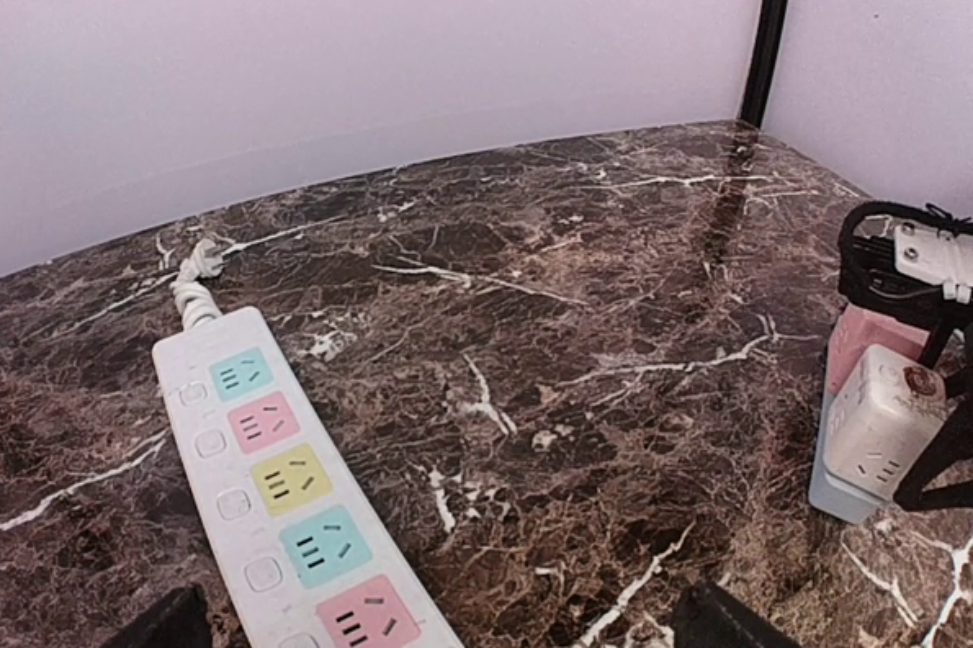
(1) Numbering them 1 and 2 from the left in this photo, which gets number 1, the white power strip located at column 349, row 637 or the pink cube located at column 862, row 326?
Solution: The white power strip
(2) Once the photo is flipped left to right, which side of the frame holds the pink cube located at column 862, row 326, right or left?
Solution: Left
(3) If this photo were flipped upside down, would the white power strip appear below the pink cube located at column 862, row 326?
Solution: No
